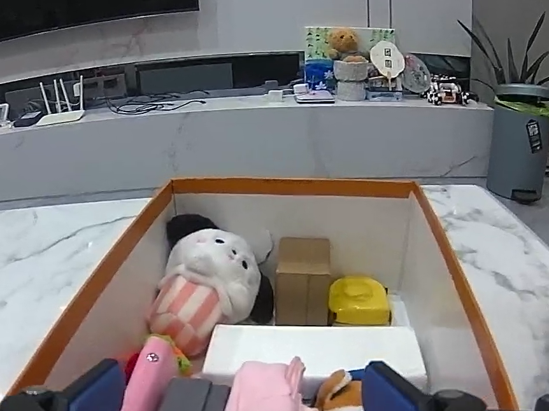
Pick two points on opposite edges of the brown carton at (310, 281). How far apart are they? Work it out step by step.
Real size ≈ 4.5 cm
Edges: (275, 281), (332, 281)
Size in the image = 332 − 275 = 57 px
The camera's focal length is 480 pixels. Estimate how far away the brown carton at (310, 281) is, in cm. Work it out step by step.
Depth = focal length × real size ÷ size in the image = 480 × 4.5 ÷ 57 = 37.9 cm
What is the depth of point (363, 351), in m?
0.33
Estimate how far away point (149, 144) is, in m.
1.81
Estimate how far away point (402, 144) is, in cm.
180.0
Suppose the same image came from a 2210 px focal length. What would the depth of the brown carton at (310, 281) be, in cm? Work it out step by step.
Depth = focal length × real size ÷ size in the image = 2210 × 4.5 ÷ 57 = 174.5 cm
